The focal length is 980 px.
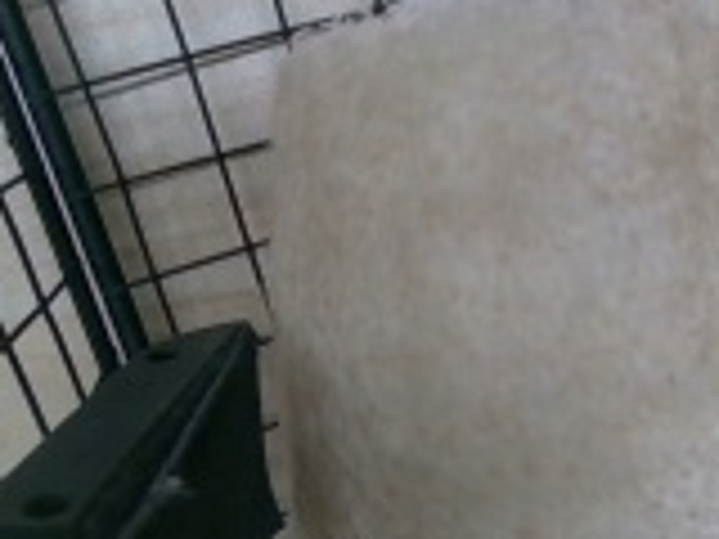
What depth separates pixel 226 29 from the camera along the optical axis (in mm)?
131

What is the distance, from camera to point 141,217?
5.38 inches

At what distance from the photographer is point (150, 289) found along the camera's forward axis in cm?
13.9

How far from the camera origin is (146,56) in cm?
13.2

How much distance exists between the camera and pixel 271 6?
13.1cm

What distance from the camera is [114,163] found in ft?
0.439

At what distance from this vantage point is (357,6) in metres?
0.131

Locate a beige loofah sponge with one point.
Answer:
(572, 433)

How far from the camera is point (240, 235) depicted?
137 millimetres
